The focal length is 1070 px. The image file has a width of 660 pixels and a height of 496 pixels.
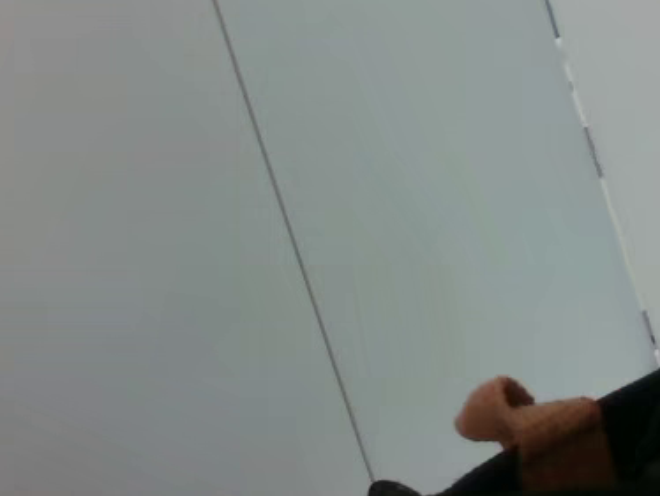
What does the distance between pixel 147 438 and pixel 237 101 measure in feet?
0.651

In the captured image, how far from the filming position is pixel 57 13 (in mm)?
519

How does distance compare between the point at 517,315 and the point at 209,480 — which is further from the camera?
the point at 517,315

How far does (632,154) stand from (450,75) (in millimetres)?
207

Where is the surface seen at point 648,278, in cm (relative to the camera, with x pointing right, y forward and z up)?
(26.6, 94.1, -2.5)

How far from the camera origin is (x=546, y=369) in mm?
832

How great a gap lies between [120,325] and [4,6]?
0.163 metres

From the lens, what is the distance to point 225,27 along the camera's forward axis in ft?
2.012

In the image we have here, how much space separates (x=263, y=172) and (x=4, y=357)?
0.203 metres

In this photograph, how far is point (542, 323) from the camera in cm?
83.7

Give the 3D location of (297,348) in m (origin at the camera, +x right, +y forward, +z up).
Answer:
(-0.019, 0.623, -0.058)

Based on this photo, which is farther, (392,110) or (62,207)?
(392,110)

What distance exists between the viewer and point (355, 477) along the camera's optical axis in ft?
2.127

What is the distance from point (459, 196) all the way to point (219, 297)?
256 millimetres

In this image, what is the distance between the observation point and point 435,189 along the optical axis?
0.755m

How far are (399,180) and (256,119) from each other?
0.137 meters

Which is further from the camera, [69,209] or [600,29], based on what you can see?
[600,29]

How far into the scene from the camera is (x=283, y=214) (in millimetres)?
631

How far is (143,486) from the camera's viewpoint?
0.526 metres

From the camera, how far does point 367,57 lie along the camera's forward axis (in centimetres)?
71.5

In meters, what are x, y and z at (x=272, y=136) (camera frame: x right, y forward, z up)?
(-0.034, 0.638, 0.066)
